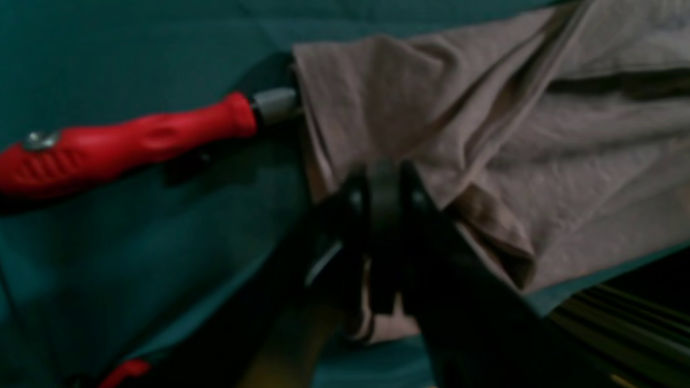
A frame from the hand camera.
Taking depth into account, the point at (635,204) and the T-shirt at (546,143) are 9.6 cm apart.
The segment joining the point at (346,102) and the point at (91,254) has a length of 11.2 cm.
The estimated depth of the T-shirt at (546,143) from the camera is 18.8 cm.
